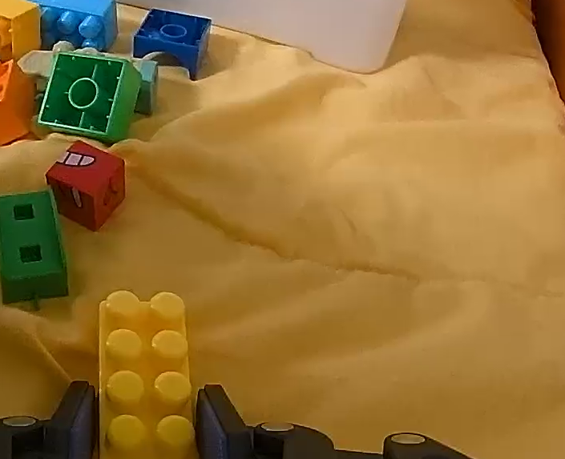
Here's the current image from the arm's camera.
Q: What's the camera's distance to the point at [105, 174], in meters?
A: I'd say 0.187 meters.
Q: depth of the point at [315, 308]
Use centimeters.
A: 18.5 centimeters, roughly.
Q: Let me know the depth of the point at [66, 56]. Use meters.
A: That's 0.210 meters.
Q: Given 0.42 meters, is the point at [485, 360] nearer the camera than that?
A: Yes
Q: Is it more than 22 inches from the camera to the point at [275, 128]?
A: No
